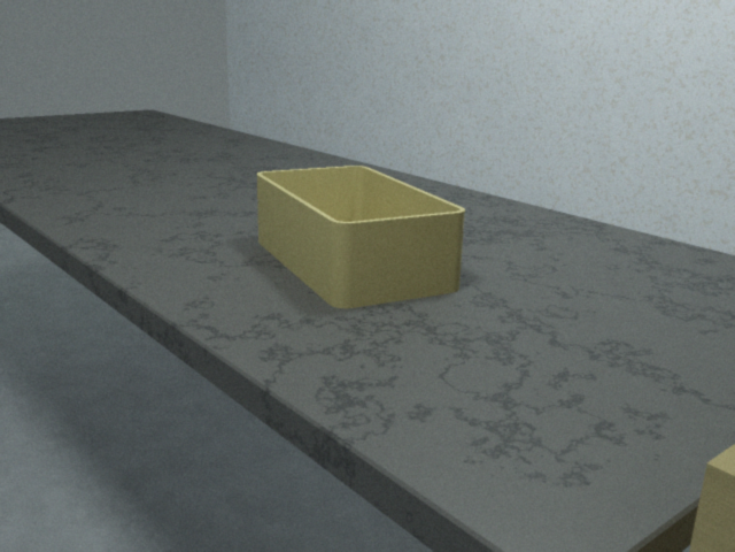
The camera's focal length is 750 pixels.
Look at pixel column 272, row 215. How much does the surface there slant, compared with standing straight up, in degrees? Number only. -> 0
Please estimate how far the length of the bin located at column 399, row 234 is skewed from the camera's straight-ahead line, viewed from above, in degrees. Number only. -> 26
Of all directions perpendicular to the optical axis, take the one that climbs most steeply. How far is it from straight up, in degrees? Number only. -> 19
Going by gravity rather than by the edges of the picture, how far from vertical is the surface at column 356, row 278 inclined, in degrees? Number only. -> 0
